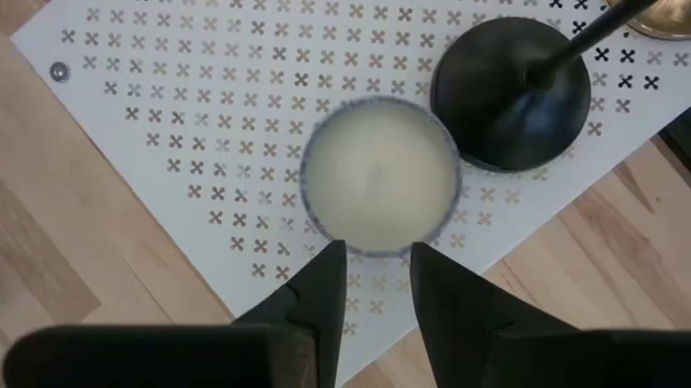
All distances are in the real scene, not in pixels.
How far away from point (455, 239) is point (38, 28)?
219 mm

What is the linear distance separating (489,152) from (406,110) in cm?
4.3

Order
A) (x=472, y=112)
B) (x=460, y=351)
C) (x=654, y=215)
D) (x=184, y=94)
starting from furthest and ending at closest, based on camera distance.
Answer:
(x=654, y=215) > (x=184, y=94) > (x=472, y=112) > (x=460, y=351)

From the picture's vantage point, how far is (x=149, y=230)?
1.057 ft

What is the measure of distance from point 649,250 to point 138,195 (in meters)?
0.40

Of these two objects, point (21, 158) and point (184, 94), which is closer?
point (184, 94)

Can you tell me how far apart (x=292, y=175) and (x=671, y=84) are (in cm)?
17.5

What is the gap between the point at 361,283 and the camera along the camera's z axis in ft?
0.53

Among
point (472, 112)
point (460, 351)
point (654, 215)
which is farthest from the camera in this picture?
point (654, 215)

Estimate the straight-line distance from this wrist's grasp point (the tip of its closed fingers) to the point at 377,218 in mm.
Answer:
24

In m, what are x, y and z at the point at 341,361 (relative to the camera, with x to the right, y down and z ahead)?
(-0.002, 0.075, 0.158)

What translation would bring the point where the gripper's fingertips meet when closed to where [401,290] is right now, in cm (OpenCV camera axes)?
(1.5, 2.5, 5.1)

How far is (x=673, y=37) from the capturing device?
152 millimetres

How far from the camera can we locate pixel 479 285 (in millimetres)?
74

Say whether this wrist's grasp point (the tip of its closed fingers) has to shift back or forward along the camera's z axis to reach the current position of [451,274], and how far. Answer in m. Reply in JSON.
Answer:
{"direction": "back", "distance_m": 0.030}

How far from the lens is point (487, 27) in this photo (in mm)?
149

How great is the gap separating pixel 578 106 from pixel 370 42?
0.306ft

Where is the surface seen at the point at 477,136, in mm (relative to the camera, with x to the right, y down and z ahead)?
(55, -25, 147)

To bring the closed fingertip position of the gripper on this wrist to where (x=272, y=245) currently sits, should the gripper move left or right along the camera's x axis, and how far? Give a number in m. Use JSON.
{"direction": "left", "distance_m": 0.044}

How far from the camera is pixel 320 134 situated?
0.13m

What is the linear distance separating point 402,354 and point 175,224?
0.776ft

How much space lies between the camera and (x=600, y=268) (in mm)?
310

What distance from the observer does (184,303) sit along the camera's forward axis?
32.2 cm

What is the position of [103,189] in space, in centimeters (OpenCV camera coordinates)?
(-22.3, -0.6, 32.3)

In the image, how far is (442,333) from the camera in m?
0.08

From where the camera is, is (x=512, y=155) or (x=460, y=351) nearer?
(x=460, y=351)

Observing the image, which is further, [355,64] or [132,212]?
[132,212]
